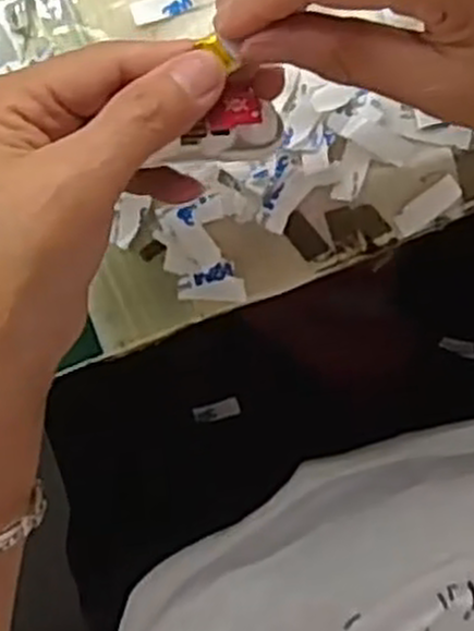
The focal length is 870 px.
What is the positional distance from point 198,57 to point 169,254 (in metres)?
0.103

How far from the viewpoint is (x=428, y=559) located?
389 mm

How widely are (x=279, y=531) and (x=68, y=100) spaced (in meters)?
0.264

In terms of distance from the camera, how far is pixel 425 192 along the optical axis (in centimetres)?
33.2

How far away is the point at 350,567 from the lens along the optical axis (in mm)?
403

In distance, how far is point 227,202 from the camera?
33.5 centimetres

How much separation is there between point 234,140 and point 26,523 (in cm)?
13.8

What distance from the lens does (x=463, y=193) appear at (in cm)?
33.2

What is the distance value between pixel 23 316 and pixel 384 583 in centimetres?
21.6

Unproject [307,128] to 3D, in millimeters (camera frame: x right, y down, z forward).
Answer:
(28, -72, 330)

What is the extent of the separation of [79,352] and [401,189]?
5.52 inches

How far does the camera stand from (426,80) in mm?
234

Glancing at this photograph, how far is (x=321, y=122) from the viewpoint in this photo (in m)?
0.330

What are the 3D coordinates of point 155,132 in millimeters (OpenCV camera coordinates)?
(-24, -53, 246)

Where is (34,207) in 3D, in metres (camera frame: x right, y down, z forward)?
(-0.056, -0.030, 0.234)

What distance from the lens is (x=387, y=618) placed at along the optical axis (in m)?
0.379

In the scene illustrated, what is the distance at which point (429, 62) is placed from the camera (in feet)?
0.755
